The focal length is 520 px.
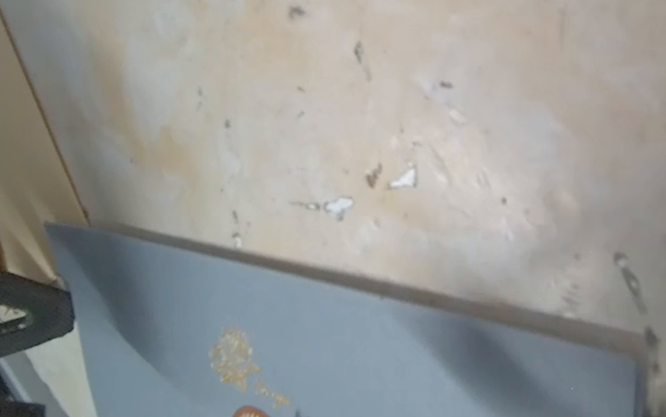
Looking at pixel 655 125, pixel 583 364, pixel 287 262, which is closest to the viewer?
pixel 655 125

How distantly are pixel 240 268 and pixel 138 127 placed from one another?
5.4cm

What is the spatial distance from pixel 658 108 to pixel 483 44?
3.3 cm

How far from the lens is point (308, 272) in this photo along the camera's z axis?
143mm

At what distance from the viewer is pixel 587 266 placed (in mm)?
87

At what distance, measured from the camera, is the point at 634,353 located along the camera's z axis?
8.5 cm

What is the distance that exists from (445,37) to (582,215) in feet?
0.130

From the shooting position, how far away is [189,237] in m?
0.177

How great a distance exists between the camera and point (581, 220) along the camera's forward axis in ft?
0.279

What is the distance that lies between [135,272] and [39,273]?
0.085 meters

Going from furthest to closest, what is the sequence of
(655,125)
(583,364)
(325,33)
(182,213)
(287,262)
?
1. (182,213)
2. (287,262)
3. (325,33)
4. (583,364)
5. (655,125)

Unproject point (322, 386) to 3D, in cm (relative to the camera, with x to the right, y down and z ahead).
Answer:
(-0.1, 4.3, 15.0)

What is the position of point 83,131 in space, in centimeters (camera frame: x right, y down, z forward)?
(-8.0, -2.6, 20.5)

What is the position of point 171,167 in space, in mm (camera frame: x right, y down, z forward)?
(-44, -12, 173)

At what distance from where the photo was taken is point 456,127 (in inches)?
3.87

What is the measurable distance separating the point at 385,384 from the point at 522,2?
8.9 cm

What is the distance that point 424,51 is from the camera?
0.098 m

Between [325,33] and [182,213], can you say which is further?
[182,213]

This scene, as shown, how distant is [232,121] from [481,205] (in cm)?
7.4

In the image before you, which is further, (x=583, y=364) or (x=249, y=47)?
(x=249, y=47)

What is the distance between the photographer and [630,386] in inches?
3.43

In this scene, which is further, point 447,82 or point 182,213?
point 182,213

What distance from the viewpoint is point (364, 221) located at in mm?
123
